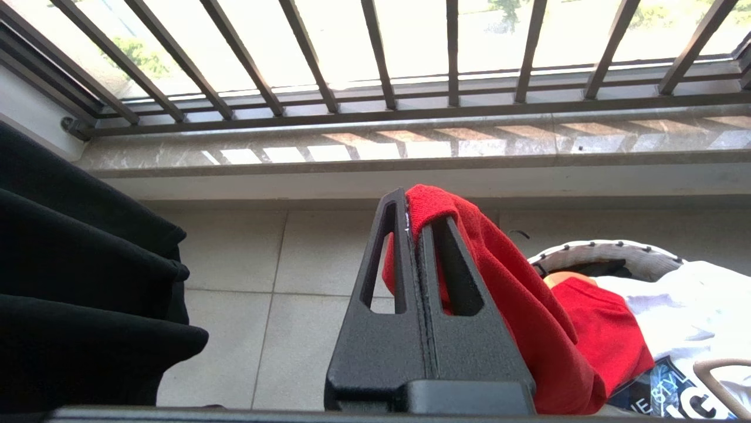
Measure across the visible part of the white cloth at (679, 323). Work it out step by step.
Actual size ≈ 14.5 cm
Edges: (671, 271), (689, 377)
Size in pixels = √((689 - 671)² + (377 - 271)²) = 108 px
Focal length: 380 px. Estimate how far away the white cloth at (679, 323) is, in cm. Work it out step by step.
Depth = focal length · actual size / size in pixels = 380 · 14.5 / 108 = 51.0 cm
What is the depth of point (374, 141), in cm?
84.8
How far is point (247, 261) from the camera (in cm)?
110.8
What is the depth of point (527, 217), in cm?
99.7
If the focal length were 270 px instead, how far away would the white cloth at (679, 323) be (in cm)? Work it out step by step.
Depth = focal length · actual size / size in pixels = 270 · 14.5 / 108 = 36.2 cm
